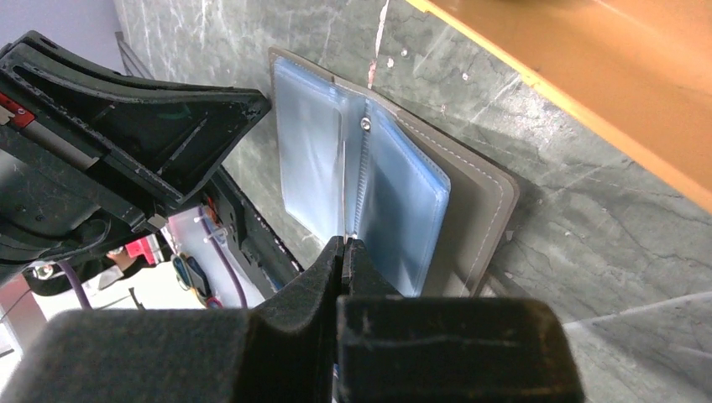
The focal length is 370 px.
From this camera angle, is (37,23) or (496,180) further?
(37,23)

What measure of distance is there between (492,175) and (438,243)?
0.137 ft

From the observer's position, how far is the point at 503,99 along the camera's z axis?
0.12 metres

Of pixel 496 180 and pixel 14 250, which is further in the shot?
pixel 14 250

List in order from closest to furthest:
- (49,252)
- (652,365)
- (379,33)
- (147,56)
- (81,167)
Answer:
1. (652,365)
2. (379,33)
3. (81,167)
4. (49,252)
5. (147,56)

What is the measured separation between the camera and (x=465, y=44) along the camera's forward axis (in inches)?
4.69

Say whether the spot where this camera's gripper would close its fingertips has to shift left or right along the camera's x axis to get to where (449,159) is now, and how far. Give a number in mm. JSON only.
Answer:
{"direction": "right", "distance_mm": 38}

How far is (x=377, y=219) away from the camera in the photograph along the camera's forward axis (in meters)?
0.17

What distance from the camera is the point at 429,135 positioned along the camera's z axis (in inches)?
5.55

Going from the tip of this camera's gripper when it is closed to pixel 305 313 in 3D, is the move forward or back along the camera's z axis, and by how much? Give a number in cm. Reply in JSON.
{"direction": "back", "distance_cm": 7.6}

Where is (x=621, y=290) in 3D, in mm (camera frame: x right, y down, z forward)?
(78, 27, 109)

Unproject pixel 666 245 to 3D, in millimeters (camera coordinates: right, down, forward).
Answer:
(81, 12, 96)

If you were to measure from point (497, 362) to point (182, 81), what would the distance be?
1.375ft

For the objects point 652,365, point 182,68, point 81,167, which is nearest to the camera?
point 652,365

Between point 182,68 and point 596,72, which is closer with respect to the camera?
point 596,72

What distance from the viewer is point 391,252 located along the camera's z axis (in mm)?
162

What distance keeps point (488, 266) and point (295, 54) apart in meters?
0.14

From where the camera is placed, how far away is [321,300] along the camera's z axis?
8.3cm

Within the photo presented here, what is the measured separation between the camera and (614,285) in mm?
110

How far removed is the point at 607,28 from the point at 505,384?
9.0 centimetres

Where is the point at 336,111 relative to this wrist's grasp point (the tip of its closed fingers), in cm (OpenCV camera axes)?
(-0.6, -6.0, 2.0)

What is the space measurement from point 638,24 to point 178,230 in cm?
81.6

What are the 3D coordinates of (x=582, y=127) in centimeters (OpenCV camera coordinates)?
(6.1, -2.0, 10.1)

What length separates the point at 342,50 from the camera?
0.548 feet

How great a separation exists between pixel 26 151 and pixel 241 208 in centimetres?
20.8

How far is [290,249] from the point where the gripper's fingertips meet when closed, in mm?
169

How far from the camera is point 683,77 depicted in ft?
0.26
